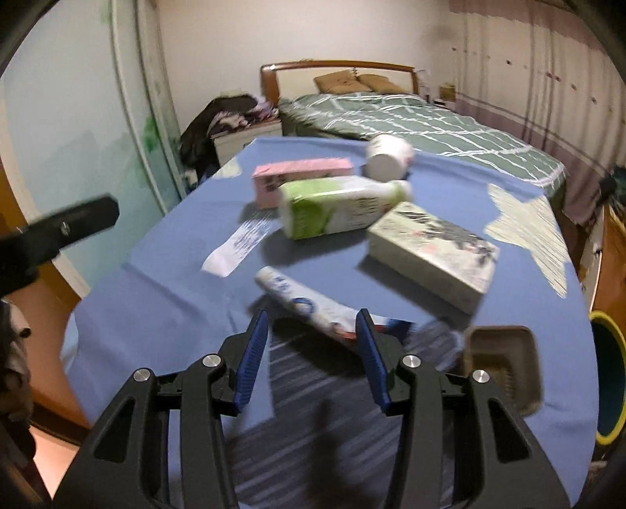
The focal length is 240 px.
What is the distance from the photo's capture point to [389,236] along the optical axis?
20.6 centimetres

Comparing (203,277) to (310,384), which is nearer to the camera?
(310,384)

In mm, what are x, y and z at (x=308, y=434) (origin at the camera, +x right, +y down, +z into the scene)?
(-1, 114, 123)

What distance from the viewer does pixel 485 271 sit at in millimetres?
167

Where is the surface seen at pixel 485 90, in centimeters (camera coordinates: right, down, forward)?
(221.7, -209.4, 186.3)

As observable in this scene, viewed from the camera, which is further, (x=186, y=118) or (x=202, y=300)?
(x=186, y=118)

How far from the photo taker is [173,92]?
5.146 feet

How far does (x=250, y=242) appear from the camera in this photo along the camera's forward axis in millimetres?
265

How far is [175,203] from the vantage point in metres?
1.436

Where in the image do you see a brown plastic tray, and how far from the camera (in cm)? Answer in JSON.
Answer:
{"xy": [503, 364], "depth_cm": 12.9}

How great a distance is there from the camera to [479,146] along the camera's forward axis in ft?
3.427

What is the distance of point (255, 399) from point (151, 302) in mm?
154

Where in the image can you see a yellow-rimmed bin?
(608, 376)

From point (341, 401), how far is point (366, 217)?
7.08 inches

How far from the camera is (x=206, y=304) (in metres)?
0.205

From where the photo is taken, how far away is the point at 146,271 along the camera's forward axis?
0.802 feet

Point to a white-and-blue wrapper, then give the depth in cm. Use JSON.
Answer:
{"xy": [305, 304], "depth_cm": 16.8}

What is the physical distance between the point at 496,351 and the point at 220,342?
0.219 meters

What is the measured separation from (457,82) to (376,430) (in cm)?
377.1

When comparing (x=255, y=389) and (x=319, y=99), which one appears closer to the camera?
(x=255, y=389)
